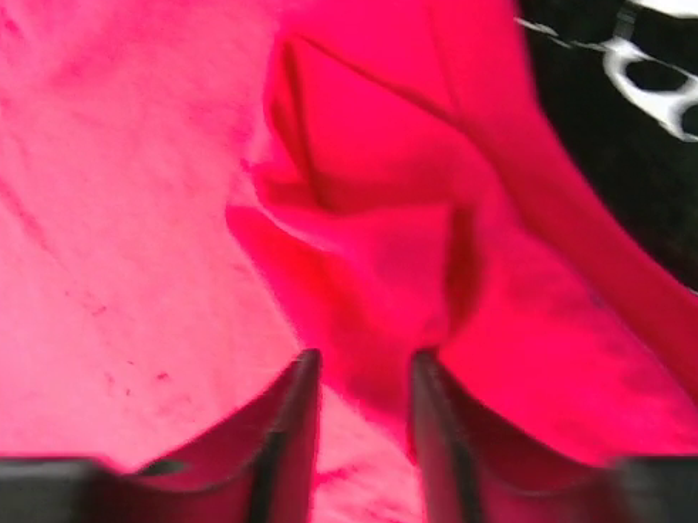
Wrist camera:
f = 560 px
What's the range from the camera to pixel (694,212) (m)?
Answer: 0.124 m
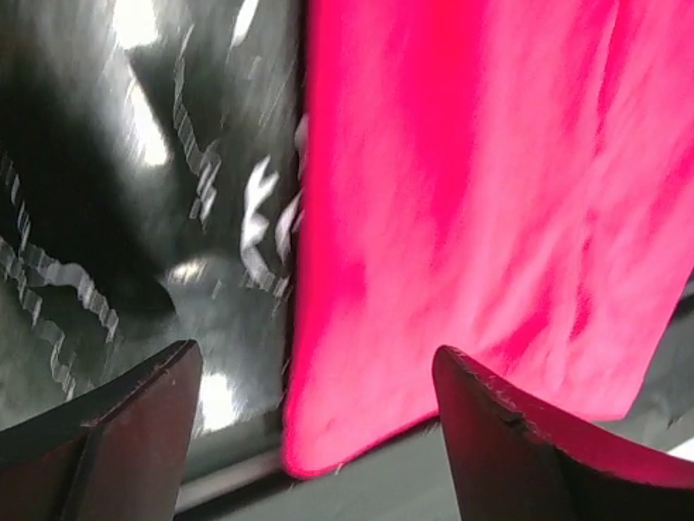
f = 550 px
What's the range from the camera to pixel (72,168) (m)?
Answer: 0.126 m
